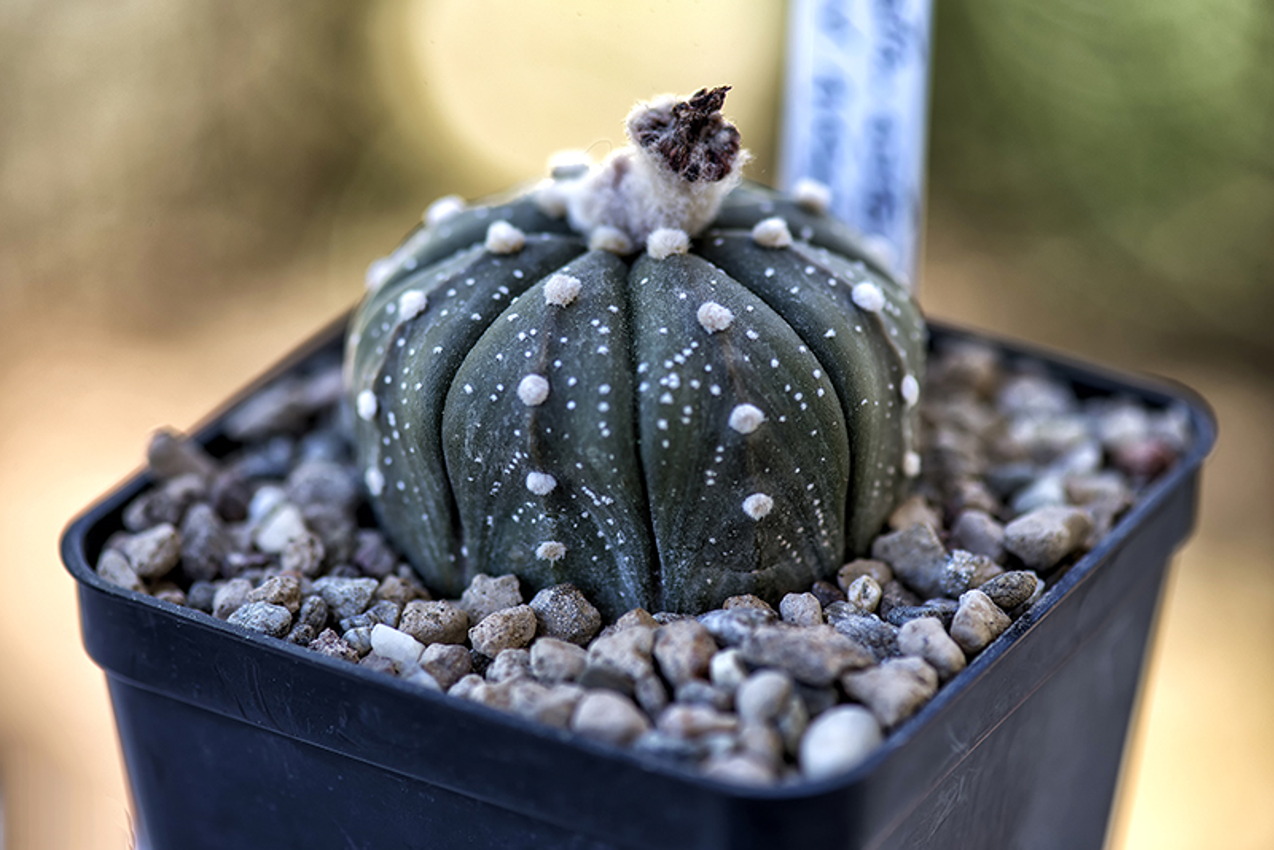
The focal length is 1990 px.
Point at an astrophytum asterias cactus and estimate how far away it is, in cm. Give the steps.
Location: (634, 381)
Edge pixels: (352, 395), (921, 362)
Size in pixels = sqrt((921 - 352)**2 + (395 - 362)**2) = 570 px
True size ~ 5.1 cm
Depth = focal length * true size / size in pixels = 1990 * 5.1 / 570 = 17.8 cm
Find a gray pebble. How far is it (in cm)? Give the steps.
Location: (805, 651)
Edge pixels: (742, 645), (871, 659)
Size in pixels = sqrt((871 - 742)**2 + (659 - 645)**2) = 130 px
True size ~ 1.0 cm
Depth = focal length * true size / size in pixels = 1990 * 1.0 / 130 = 15.3 cm
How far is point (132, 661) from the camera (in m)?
0.174
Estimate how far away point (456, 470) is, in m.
0.179
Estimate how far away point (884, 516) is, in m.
0.191
